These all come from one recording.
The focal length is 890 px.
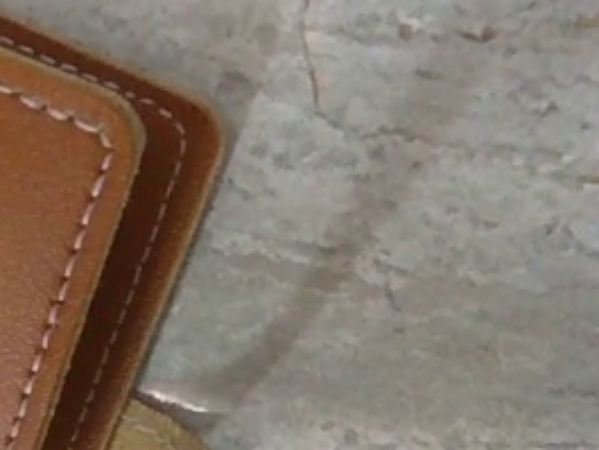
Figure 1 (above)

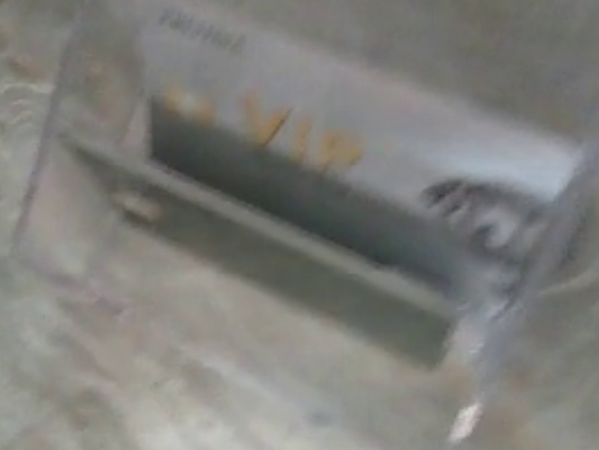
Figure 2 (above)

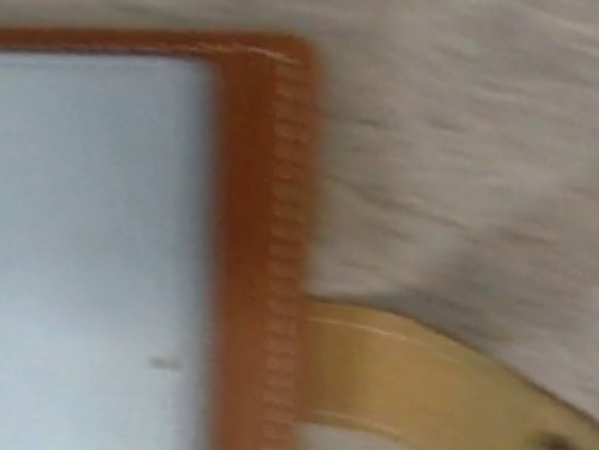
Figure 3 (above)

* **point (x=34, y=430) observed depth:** 134 mm
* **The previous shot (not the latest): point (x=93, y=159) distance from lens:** 235 mm
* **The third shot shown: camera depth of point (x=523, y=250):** 141 mm
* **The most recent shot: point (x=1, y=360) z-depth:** 131 mm
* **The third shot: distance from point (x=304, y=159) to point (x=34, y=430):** 59 mm
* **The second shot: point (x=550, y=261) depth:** 207 mm
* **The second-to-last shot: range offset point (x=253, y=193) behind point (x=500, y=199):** 29 mm
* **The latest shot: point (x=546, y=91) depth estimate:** 134 mm
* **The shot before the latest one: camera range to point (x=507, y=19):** 210 mm
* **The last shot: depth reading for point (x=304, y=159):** 134 mm
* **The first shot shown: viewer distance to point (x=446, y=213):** 105 mm
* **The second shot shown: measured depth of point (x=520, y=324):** 209 mm
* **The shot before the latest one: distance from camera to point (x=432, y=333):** 214 mm
